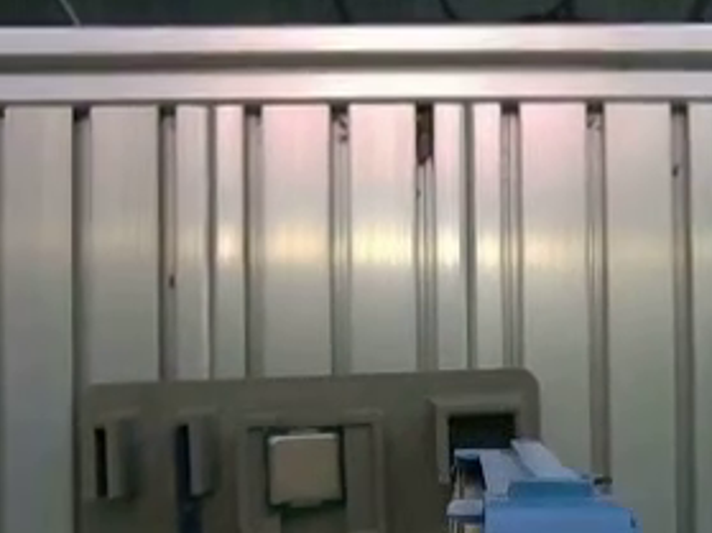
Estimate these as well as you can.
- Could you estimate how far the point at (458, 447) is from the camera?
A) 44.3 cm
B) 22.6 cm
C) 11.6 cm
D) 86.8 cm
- A
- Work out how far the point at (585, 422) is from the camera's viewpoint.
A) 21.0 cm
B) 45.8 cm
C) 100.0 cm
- B
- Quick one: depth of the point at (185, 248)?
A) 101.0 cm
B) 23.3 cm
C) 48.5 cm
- C
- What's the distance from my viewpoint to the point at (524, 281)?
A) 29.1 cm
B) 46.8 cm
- B
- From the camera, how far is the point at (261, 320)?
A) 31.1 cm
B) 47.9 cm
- B
